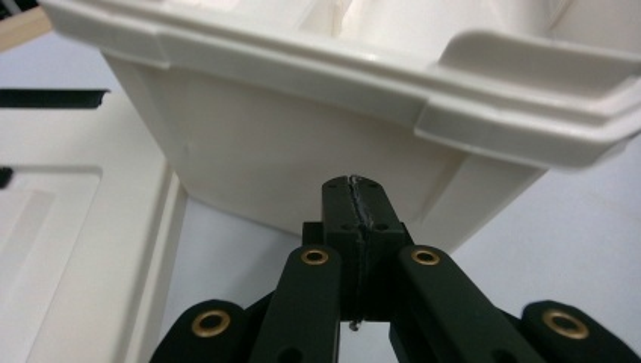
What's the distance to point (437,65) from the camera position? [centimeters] 8.2 cm
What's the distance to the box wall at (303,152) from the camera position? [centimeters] 12.1 cm
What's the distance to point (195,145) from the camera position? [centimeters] 14.6 cm
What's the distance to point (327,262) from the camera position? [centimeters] 6.8 cm
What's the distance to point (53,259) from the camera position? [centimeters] 15.7 cm
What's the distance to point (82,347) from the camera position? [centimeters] 13.5 cm
